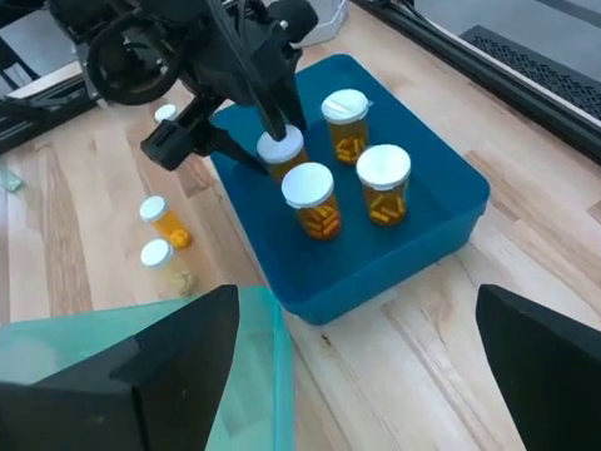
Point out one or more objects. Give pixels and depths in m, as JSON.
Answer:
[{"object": "blue bin", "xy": [436, 232], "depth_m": 0.299}]

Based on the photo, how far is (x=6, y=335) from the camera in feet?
1.141

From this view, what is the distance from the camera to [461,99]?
1.538 ft

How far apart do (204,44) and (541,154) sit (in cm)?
32.9

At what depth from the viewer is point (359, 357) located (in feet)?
1.066

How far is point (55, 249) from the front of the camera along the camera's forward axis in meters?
0.499

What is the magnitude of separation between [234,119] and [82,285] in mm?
248

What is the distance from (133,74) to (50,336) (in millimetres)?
463

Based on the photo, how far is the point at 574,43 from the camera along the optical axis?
6.485 ft

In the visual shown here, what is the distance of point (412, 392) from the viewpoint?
0.299 metres

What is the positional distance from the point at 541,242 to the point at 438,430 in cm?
18.2

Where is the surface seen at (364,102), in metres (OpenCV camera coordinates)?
(0.063, -0.120, 0.398)

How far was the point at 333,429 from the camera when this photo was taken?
29.8 centimetres

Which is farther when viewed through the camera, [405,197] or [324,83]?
[324,83]

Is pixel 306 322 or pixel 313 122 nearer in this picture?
pixel 306 322

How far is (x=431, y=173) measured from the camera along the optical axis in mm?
380

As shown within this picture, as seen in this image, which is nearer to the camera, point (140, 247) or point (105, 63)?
point (140, 247)

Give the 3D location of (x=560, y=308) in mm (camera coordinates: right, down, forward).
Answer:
(203, 65, 307)
